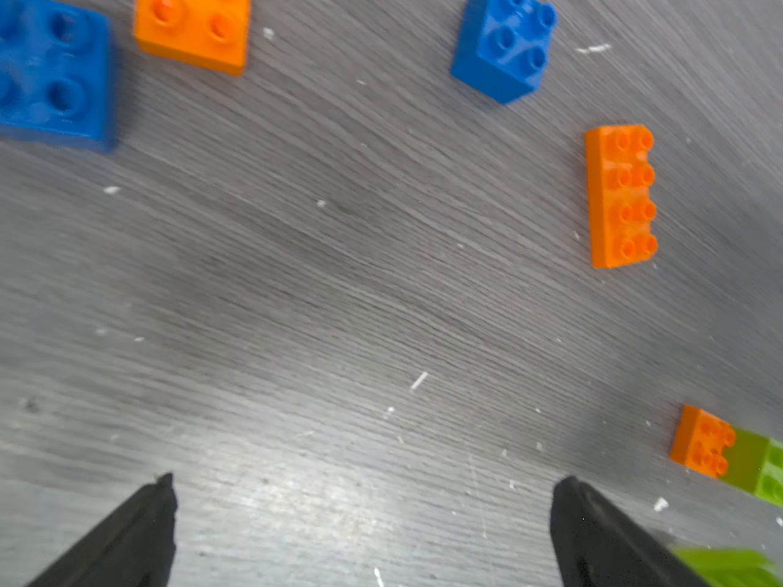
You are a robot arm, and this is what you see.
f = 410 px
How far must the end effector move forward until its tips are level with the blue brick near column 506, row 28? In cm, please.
approx. 11.5 centimetres

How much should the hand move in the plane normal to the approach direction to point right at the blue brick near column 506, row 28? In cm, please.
right: 5.7 centimetres, up: 9.7 centimetres

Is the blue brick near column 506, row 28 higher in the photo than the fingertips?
yes

